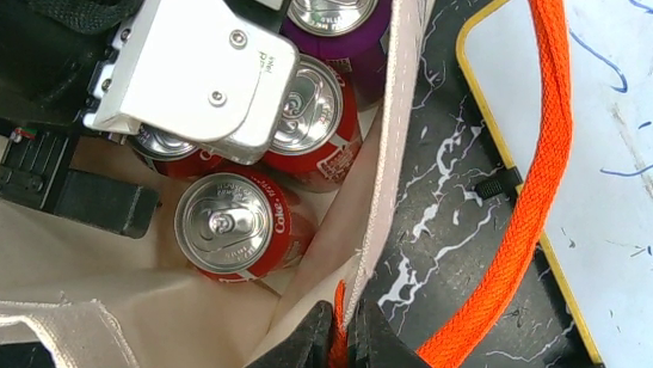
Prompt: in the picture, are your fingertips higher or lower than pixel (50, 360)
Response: higher

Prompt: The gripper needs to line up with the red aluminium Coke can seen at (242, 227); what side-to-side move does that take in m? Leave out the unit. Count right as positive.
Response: -0.058

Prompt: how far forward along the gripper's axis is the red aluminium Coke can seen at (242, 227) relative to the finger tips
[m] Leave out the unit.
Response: 0.090

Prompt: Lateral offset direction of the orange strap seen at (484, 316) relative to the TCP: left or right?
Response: right

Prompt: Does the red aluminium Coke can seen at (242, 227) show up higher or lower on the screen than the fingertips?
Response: higher

